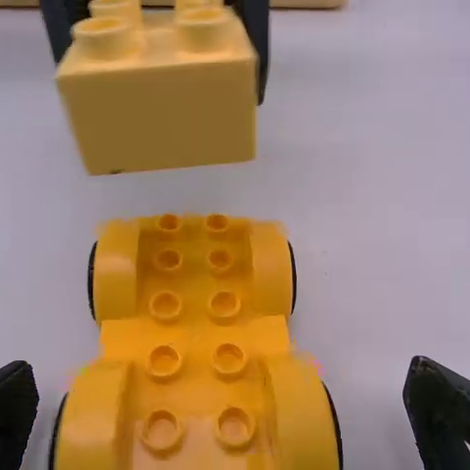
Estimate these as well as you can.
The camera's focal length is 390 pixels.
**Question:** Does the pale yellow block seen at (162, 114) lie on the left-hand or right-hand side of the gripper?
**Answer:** left

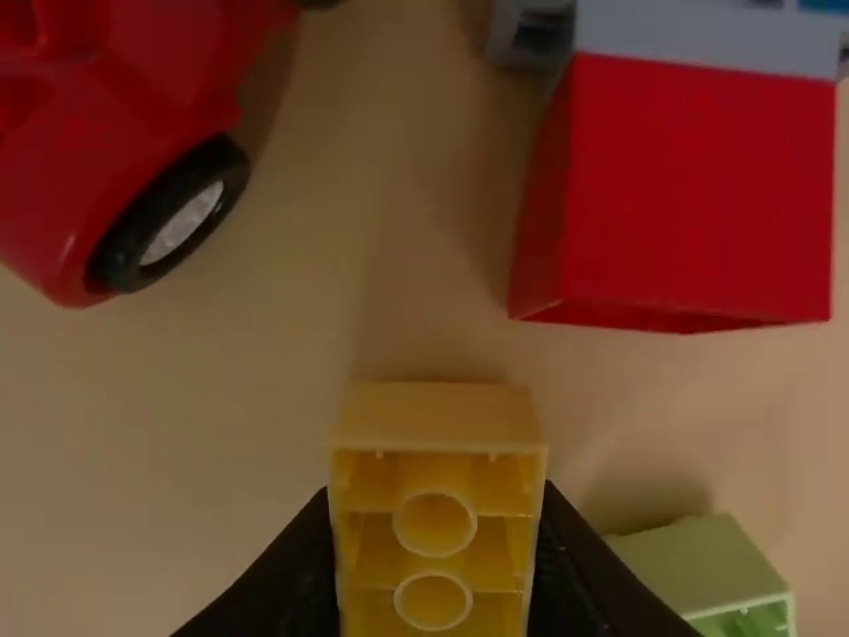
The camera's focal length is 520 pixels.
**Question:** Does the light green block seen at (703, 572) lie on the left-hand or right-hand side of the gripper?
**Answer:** right

